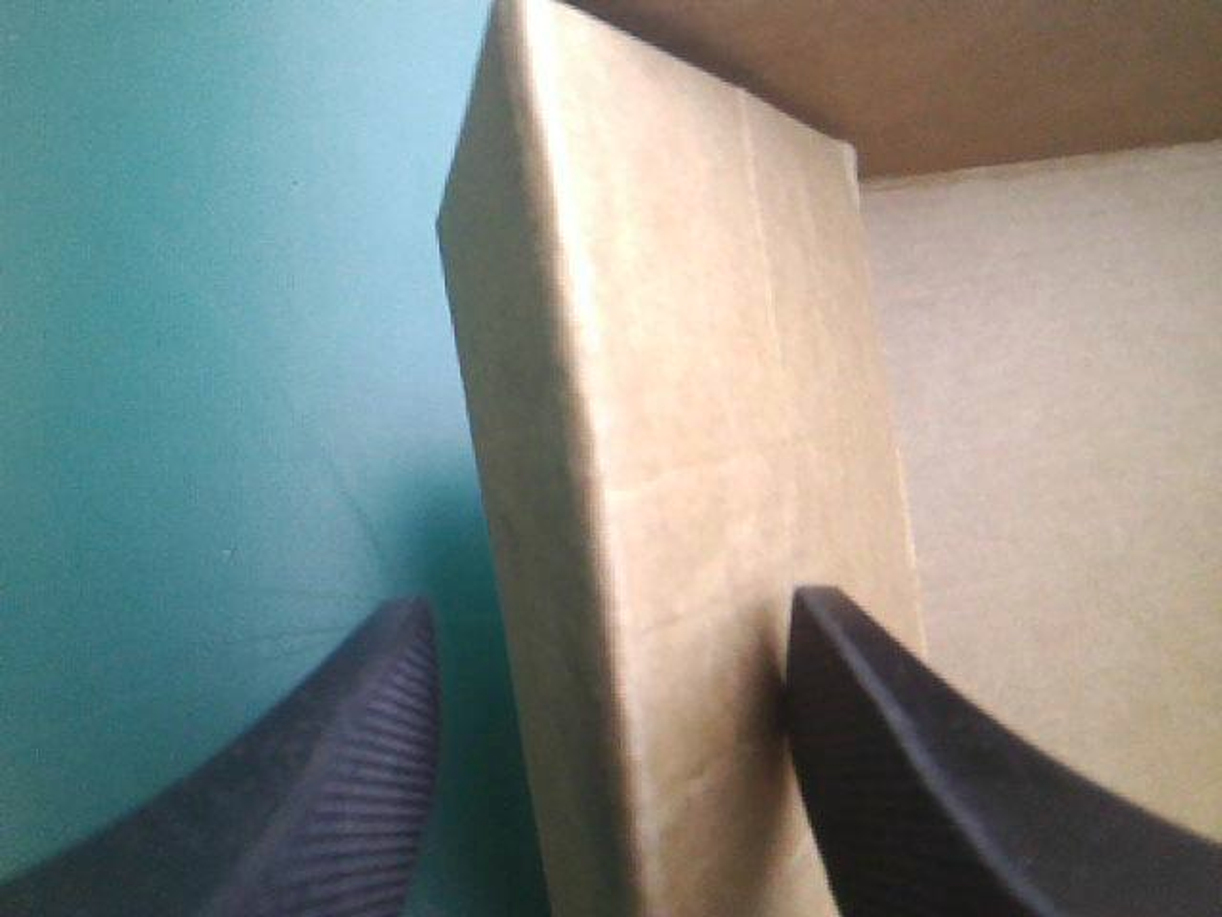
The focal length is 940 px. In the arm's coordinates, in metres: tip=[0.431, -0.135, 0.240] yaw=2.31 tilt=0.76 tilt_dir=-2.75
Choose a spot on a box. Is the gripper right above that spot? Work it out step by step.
Box: pixel (621, 237)
Where the gripper would land: (616, 659)
Error right in the picture ≈ -0.006 m
Error up in the picture ≈ 0.045 m
Picture right, in the arm's axes = (cos(yaw), sin(yaw)) = (cos(2.31), sin(2.31)) = (-0.674, 0.739)
Picture up, in the arm's axes = (-sin(yaw), cos(yaw)) = (-0.739, -0.674)
Move = error right * picture right + error up * picture up = -0.006 * (-0.674, 0.739) + 0.045 * (-0.739, -0.674) = (-0.029, -0.035) m
Goal = tip + move = (0.431, -0.135) + (-0.029, -0.035) = (0.402, -0.170) m
Distance to move = sqrt((-0.029)^2 + (-0.035)^2) = 0.045 m
Lined up (within 0.02 m)? 0.045 >= 0.02, so no
